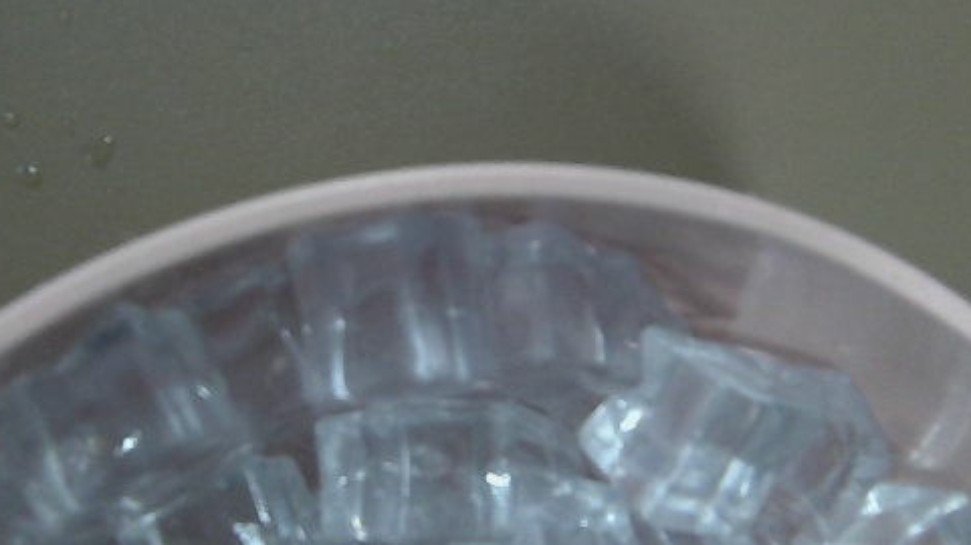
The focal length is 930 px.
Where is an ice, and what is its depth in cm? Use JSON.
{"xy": [418, 469], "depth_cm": 14.0}
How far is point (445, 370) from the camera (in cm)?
13.4
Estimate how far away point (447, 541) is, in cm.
14.4
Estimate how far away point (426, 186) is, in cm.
11.0
